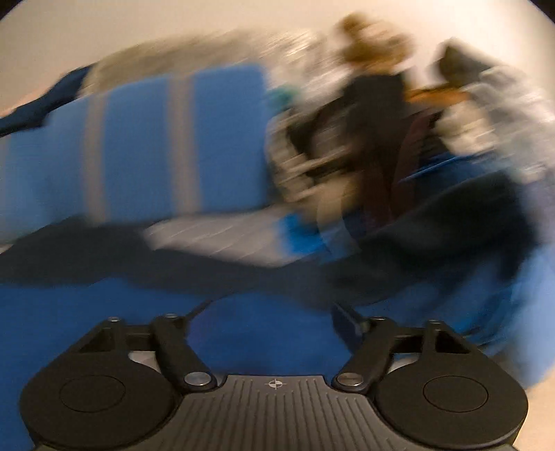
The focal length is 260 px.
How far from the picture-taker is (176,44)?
0.448 meters

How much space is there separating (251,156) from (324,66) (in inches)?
10.44

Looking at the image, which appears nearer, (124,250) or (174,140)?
(124,250)

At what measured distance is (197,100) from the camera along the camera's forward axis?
16.65 inches

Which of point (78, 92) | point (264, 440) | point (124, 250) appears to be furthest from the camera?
point (78, 92)

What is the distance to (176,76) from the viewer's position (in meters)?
0.411

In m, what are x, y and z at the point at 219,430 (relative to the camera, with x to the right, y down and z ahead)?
(-0.011, 0.037, 0.041)

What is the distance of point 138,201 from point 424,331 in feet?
1.669

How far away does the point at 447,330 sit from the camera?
0.074 metres

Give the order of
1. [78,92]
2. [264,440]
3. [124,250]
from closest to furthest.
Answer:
[264,440] < [124,250] < [78,92]

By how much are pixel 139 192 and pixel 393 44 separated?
76.0 cm

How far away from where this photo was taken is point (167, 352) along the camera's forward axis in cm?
6.7

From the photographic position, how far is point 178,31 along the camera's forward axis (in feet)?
1.428

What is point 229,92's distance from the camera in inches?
16.99

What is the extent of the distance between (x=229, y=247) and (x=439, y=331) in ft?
1.137

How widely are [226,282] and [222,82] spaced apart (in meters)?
0.384

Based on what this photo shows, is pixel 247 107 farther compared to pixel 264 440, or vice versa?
pixel 247 107

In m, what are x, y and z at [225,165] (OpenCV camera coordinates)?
(-0.097, -0.145, 0.464)

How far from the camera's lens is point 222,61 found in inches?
19.25

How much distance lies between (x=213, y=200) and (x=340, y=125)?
0.882 feet

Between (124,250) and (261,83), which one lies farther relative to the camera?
(261,83)

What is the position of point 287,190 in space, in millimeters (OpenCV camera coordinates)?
(18, -92, 445)

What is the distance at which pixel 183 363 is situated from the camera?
0.207 ft
